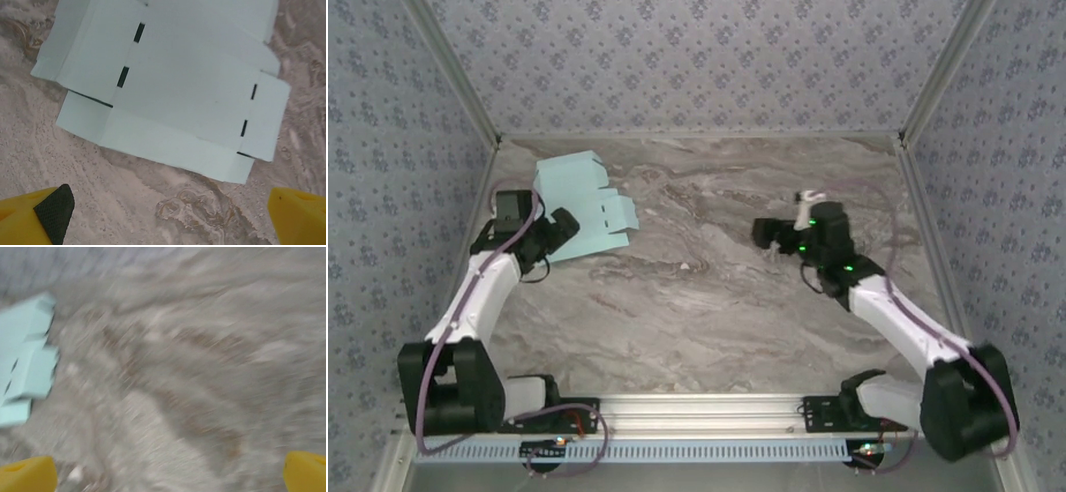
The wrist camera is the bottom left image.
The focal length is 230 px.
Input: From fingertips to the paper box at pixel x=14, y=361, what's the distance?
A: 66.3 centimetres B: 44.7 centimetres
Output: B
